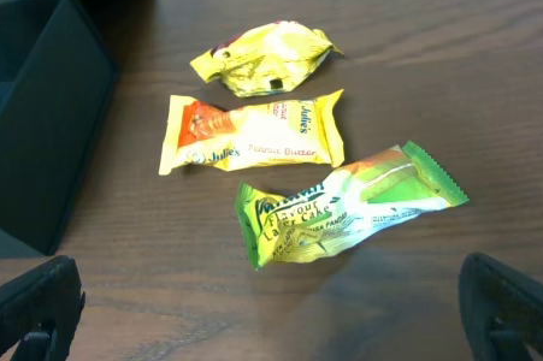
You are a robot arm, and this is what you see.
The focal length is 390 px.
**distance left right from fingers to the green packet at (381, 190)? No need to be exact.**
Right: 6cm

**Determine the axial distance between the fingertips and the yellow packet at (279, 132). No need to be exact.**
16cm

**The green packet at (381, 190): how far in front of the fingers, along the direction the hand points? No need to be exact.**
11cm

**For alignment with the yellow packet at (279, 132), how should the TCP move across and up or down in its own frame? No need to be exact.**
Right: 1cm, down: 3cm

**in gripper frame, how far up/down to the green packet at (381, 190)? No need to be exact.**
Down: 4cm

